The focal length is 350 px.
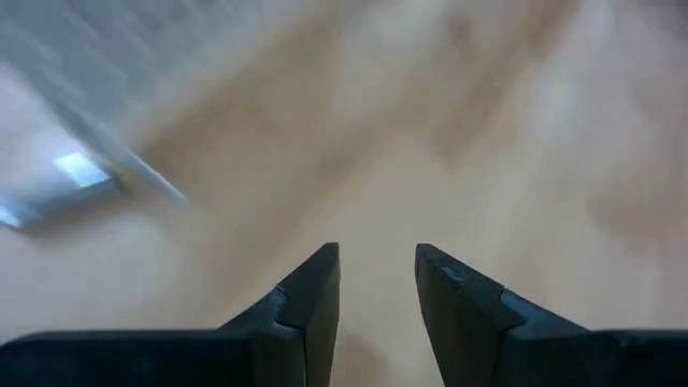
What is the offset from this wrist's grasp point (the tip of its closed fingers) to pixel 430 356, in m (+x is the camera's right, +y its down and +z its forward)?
(0.029, 0.057, 0.055)

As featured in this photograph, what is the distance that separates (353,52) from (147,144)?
183mm

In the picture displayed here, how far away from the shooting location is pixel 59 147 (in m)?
0.234

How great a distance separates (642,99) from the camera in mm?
280

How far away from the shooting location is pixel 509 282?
18.7cm

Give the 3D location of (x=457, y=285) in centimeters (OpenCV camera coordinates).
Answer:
(2.4, 1.9, 7.6)

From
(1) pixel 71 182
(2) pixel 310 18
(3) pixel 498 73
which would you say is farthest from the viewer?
(2) pixel 310 18

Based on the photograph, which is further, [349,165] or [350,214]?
[349,165]

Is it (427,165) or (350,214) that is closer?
(350,214)

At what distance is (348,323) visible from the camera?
0.172m

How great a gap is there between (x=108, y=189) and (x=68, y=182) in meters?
0.031

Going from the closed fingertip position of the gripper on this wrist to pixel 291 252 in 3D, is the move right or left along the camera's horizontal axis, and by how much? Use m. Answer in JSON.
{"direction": "left", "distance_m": 0.041}

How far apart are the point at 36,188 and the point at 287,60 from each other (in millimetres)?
199

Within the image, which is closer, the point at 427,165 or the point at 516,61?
the point at 427,165

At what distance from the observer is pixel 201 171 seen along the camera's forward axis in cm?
22.5

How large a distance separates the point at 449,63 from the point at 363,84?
3.21 inches

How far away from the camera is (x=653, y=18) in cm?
35.5

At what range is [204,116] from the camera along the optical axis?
25.4 centimetres

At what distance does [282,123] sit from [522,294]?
0.619 ft

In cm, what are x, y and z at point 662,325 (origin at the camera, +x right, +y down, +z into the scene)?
(16.1, 6.5, 17.5)

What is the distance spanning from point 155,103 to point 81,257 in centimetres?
11.4

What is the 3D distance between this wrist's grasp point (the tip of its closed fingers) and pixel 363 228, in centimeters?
9.4

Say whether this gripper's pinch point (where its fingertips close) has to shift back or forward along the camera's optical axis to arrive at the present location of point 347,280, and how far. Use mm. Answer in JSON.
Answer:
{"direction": "forward", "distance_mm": 76}

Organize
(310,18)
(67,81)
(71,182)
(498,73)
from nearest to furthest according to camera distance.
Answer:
(67,81) → (71,182) → (498,73) → (310,18)

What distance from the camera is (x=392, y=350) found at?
16.5 cm

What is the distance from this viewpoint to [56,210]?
20.1 centimetres

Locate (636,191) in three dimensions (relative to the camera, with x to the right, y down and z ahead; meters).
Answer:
(0.189, -0.003, 0.225)
